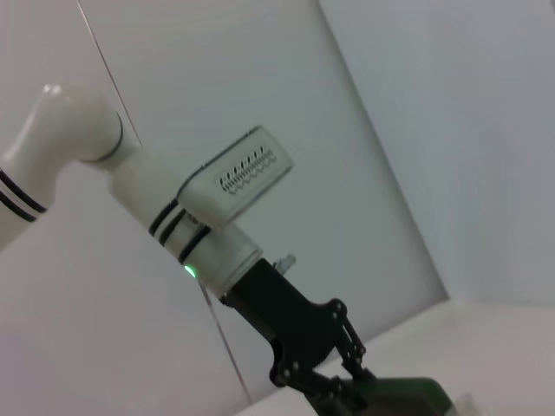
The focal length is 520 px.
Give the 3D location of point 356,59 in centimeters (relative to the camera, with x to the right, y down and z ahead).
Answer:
(12.7, -26.0, 90.9)

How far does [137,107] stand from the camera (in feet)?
2.715

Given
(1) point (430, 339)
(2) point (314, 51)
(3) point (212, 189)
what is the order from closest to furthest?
(3) point (212, 189), (1) point (430, 339), (2) point (314, 51)

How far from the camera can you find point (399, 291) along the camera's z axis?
956 mm

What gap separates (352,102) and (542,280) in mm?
450

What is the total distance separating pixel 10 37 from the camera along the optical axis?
0.774m

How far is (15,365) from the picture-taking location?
74.7cm

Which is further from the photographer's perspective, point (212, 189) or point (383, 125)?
point (383, 125)

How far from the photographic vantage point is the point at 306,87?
3.082ft

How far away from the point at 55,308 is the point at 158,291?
0.146 m

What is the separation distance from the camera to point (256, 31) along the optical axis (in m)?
0.914

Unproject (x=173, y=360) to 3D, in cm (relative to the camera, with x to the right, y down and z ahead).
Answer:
(-17.0, 23.3, 81.4)

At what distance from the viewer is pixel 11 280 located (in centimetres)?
75.5

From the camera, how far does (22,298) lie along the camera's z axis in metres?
0.758

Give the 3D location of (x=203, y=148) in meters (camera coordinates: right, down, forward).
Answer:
(-0.131, -0.100, 0.859)

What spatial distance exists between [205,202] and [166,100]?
493mm

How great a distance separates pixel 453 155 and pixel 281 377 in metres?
0.480

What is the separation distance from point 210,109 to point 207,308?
1.069ft

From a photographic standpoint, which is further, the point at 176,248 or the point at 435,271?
the point at 435,271

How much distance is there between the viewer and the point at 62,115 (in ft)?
1.417

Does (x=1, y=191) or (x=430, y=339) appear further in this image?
(x=430, y=339)

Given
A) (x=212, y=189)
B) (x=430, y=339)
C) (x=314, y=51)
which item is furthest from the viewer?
(x=314, y=51)

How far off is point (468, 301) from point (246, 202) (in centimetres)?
60.6
